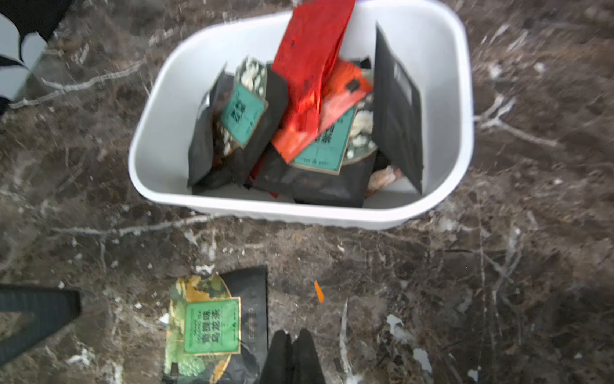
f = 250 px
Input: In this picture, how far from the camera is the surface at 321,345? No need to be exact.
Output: 18 centimeters
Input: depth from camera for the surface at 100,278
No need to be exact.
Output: 23 centimeters
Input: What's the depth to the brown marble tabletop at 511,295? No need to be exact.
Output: 17 centimeters
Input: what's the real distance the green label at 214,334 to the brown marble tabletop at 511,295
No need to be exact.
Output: 21 centimeters
